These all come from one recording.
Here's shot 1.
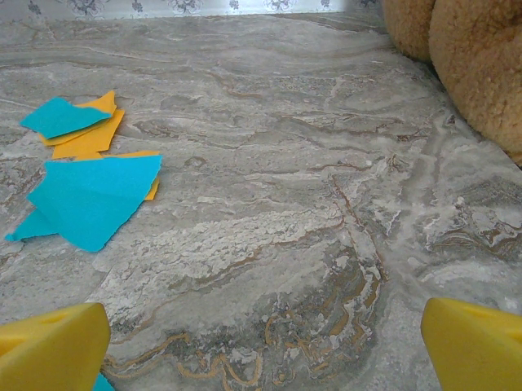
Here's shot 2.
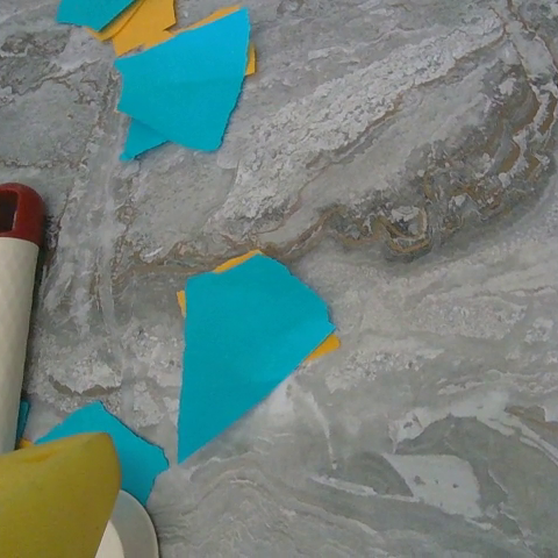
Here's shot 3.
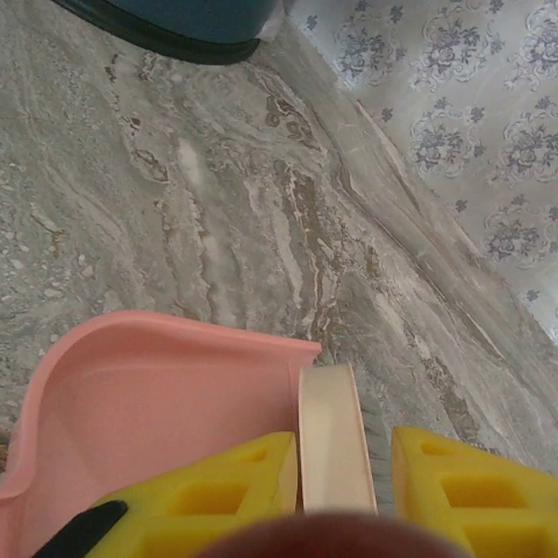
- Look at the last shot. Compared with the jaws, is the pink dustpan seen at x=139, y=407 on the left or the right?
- left
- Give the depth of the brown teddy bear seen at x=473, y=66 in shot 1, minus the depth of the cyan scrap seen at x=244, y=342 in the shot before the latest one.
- 3.2 centimeters
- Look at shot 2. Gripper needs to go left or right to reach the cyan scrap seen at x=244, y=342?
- left
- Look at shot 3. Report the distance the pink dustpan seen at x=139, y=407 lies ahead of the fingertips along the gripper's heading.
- 6.1 centimeters
